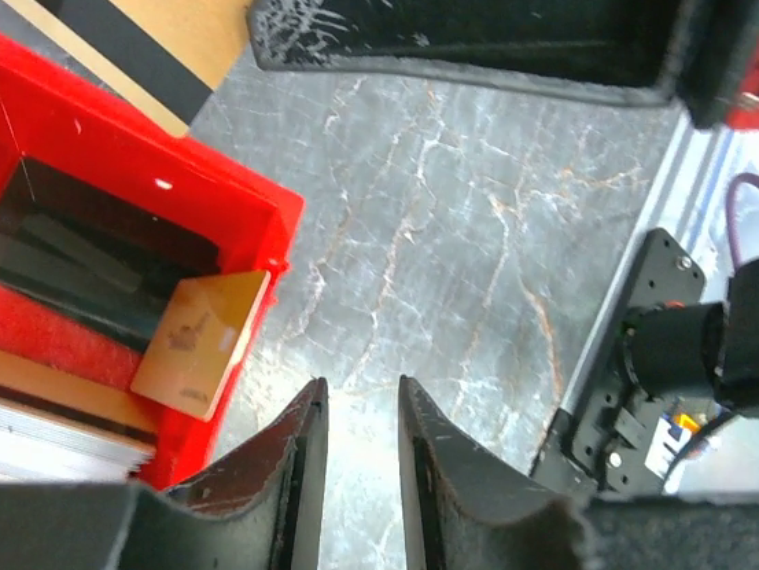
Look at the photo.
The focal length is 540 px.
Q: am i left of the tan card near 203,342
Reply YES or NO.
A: NO
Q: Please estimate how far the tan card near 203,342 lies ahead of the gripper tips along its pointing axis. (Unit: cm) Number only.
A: 4.0
